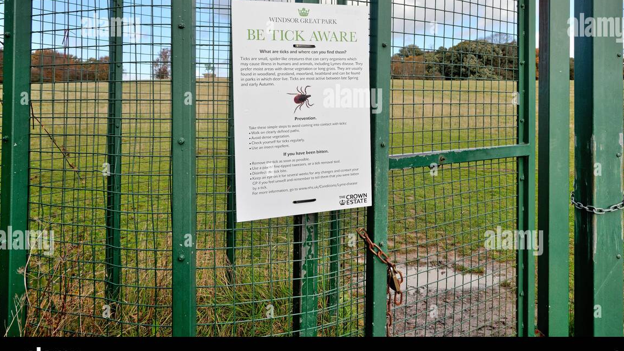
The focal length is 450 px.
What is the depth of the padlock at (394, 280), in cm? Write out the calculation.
Opposite edges: (394, 268), (395, 293)
Actual span ≈ 15.0 cm
Span in pixels = sqrt((395 - 394)^2 + (293 - 268)^2) = 25 px
Depth = focal length * actual span / span in pixels = 450 * 15.0 / 25 = 270.0 cm
